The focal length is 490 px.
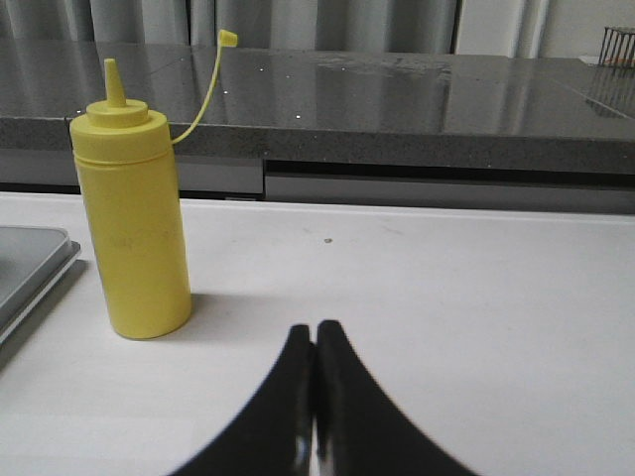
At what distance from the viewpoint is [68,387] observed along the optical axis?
33.3cm

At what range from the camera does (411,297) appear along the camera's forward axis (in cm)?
43.1

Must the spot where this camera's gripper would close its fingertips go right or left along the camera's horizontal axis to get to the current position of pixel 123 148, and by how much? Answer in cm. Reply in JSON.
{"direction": "left", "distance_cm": 12.1}

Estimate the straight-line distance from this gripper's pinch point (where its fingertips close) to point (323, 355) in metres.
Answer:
0.02

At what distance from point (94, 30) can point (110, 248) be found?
3.183 ft

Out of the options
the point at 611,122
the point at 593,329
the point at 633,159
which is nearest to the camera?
the point at 593,329

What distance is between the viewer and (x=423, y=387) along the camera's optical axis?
0.34 meters

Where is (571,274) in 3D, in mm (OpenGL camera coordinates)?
(246, -46, -471)

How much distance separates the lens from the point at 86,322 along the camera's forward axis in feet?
1.28

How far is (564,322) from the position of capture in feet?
1.33

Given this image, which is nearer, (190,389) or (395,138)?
(190,389)

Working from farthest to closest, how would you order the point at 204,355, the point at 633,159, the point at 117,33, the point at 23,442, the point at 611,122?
the point at 117,33
the point at 611,122
the point at 633,159
the point at 204,355
the point at 23,442

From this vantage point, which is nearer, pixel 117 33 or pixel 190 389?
pixel 190 389

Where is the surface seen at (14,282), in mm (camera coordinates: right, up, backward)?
(-231, -43, -379)

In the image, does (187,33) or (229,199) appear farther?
(187,33)

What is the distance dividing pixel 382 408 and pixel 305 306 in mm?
342

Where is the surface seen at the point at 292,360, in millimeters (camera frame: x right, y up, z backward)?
(-4, -25, -92)

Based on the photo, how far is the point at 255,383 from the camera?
340 millimetres

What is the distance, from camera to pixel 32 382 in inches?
13.22

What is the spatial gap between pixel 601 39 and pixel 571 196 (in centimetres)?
67.5

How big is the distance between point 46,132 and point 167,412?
398 mm

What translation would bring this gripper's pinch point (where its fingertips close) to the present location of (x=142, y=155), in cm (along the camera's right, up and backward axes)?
(-11.2, 7.7, -19.5)

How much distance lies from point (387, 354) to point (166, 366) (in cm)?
16.2

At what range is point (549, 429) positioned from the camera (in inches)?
12.20

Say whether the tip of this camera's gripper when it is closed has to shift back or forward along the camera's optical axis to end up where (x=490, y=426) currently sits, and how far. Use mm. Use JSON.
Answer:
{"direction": "forward", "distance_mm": 194}

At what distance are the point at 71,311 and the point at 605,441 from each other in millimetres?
396

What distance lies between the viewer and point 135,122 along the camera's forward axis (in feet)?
1.02
